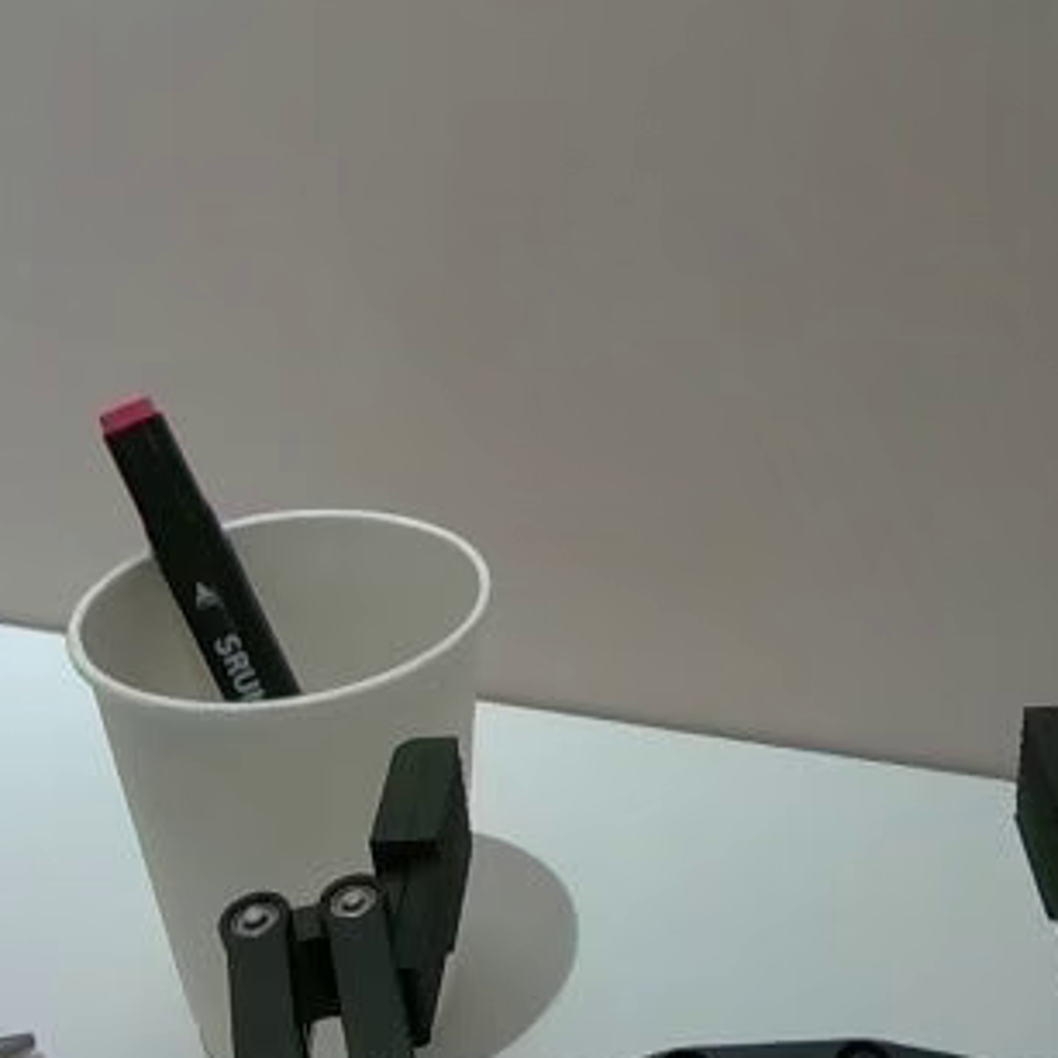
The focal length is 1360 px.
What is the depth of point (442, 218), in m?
0.413
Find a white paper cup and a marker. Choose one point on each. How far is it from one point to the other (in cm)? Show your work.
White paper cup: pixel (249, 794), depth ≈ 27.2 cm
Marker: pixel (194, 560), depth ≈ 31.4 cm
Difference across the image ≈ 4.9 cm
Depth difference = 31.4 - 27.2 = 4.2 cm
Distance = √(difference across the image² + depth difference²) = √(4.9² + 4.2²) = 6.5 cm
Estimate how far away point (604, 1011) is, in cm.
34.2
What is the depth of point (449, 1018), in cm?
34.0
